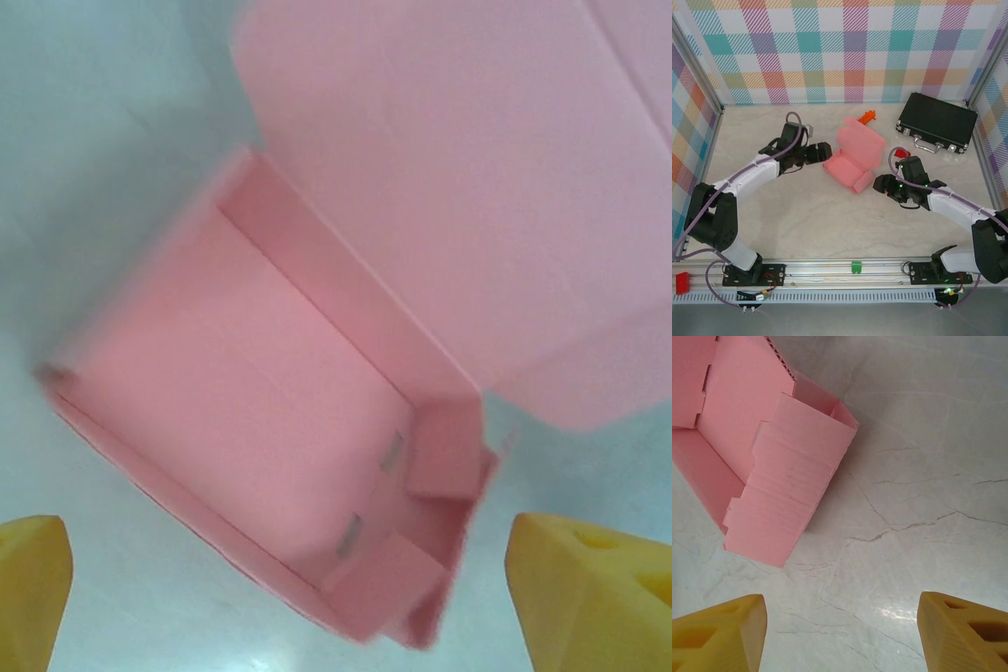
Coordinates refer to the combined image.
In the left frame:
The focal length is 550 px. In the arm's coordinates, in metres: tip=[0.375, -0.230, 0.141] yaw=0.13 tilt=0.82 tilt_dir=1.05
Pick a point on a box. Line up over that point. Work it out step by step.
Box: pixel (263, 406)
Going straight down, the gripper lands at: (95, 487)
Error right in the picture ≈ 0.067 m
Error up in the picture ≈ 0.030 m
Picture right, in the arm's axes = (cos(yaw), sin(yaw)) = (cos(0.13), sin(0.13)) = (0.992, 0.130)
Picture up, in the arm's axes = (-sin(yaw), cos(yaw)) = (-0.130, 0.992)
Move = error right · picture right + error up · picture up = 0.067 · (0.992, 0.130) + 0.030 · (-0.130, 0.992) = (0.063, 0.038) m
New position = tip + move = (0.375, -0.230) + (0.063, 0.038) = (0.438, -0.192) m
Distance to move = √(0.063² + 0.038²) = 0.074 m
Lined up before moving (within 0.02 m)? 0.074 ≥ 0.02, so no
